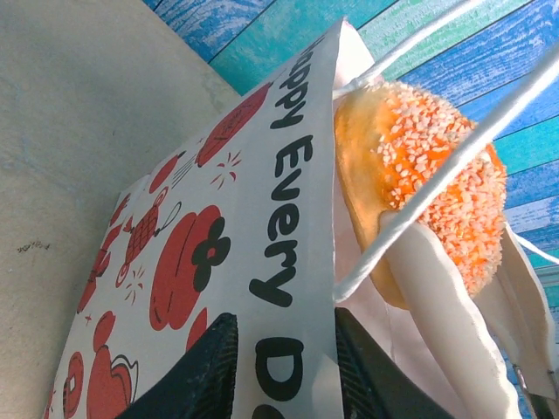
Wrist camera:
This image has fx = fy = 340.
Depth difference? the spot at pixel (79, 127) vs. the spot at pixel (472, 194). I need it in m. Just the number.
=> 0.203
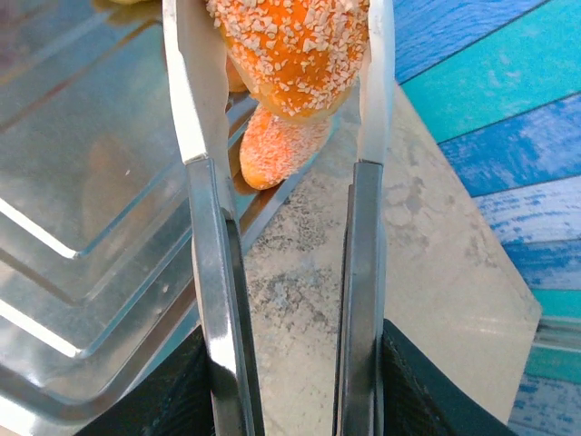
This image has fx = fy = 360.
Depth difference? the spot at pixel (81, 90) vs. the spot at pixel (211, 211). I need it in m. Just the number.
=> 0.158
